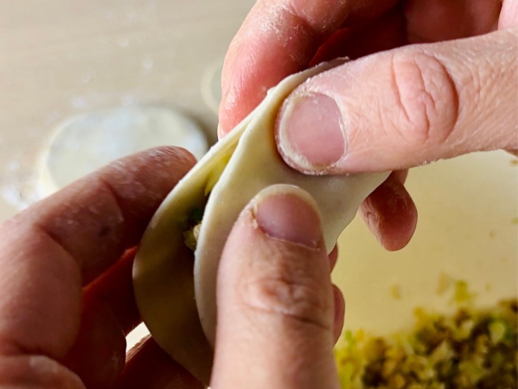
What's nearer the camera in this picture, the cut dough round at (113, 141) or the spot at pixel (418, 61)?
The spot at pixel (418, 61), it seems.

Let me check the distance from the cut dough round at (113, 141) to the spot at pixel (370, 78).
Just about 8.1 inches.

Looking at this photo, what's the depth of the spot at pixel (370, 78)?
About 9.4 inches.

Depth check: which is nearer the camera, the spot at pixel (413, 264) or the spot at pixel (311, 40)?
I'd say the spot at pixel (311, 40).

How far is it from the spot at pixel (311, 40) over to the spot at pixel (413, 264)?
5.7 inches

